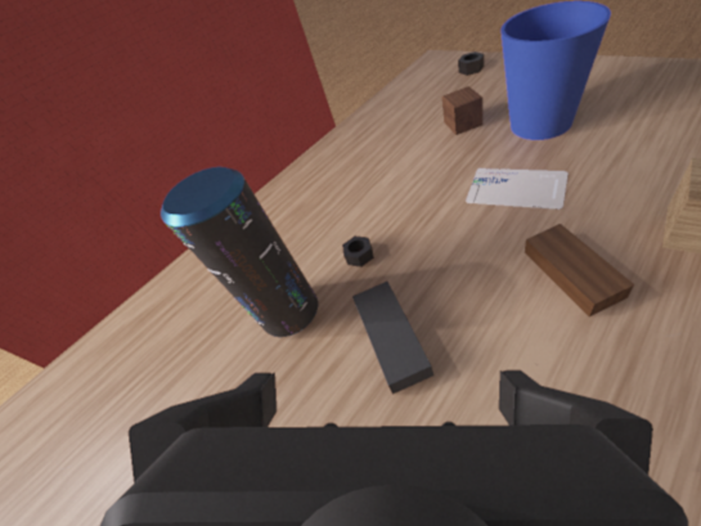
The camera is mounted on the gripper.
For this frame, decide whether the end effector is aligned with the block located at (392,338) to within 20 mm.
Yes

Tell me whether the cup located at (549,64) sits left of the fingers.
No

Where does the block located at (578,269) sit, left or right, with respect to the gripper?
Right

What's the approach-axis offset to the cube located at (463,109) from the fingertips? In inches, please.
11.1 in

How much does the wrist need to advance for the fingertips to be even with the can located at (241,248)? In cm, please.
7.4 cm

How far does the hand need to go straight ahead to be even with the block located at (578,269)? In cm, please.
11.0 cm

